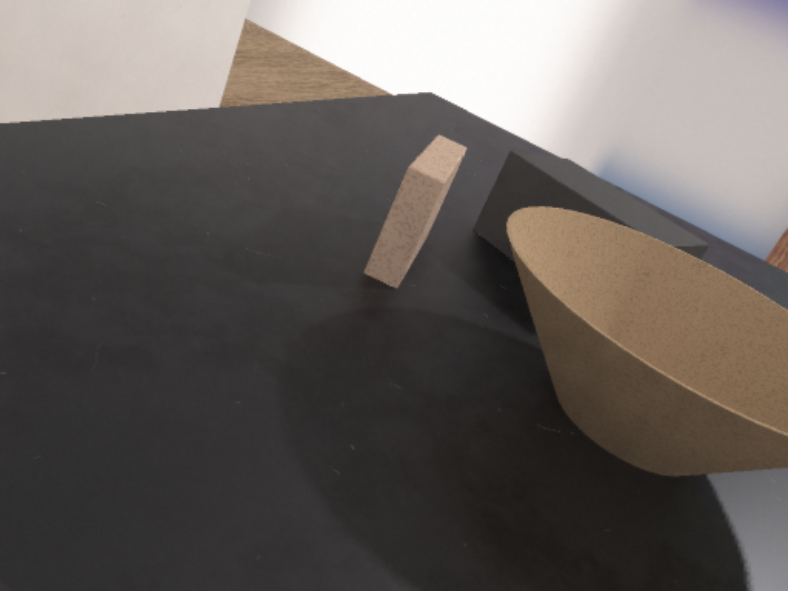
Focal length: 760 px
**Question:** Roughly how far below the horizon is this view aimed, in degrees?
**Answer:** Approximately 25°.

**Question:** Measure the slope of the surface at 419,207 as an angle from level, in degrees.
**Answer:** Approximately 90°.

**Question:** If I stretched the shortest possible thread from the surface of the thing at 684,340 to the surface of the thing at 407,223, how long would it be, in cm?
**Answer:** Approximately 4.0 cm.

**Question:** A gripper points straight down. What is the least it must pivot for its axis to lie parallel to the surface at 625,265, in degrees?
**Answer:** Approximately 41°.

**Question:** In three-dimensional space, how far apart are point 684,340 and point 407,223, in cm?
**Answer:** Approximately 17.6 cm.

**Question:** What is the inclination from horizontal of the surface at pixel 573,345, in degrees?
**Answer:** Approximately 49°.

